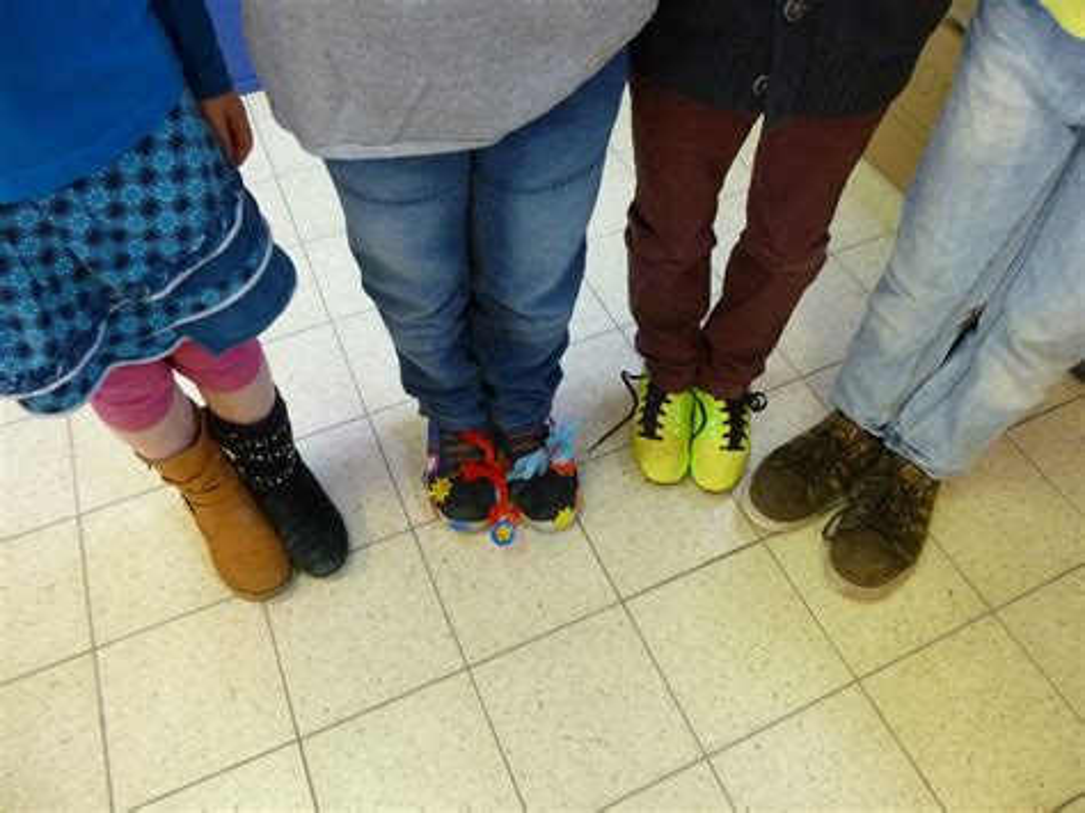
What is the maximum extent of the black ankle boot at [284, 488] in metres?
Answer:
0.27
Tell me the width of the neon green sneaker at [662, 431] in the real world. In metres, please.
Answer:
0.08
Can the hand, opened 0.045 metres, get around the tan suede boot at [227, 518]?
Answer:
No.
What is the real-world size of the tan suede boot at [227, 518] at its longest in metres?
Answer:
0.21
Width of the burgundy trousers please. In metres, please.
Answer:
0.24
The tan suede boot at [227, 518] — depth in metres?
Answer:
1.46
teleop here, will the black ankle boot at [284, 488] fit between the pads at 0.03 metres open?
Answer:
No.
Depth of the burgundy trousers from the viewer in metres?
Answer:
1.37
